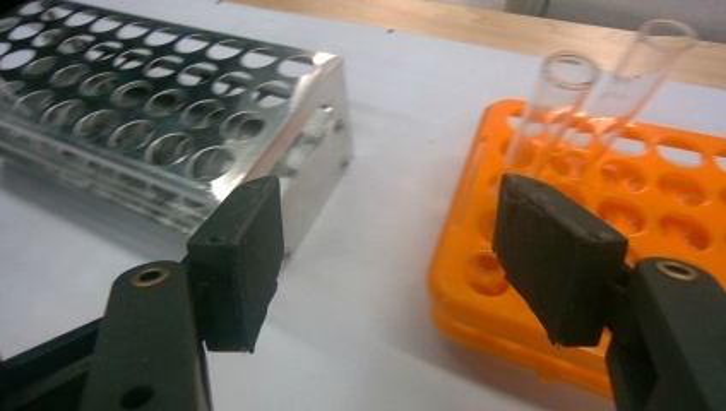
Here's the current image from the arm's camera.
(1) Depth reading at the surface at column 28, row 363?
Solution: 5.9 cm
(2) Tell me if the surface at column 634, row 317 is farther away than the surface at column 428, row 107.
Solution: No
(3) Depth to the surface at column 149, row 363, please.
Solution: 5.1 cm
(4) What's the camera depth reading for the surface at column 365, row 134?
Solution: 26.1 cm
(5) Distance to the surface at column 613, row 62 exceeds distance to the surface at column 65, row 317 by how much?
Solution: 12.0 cm
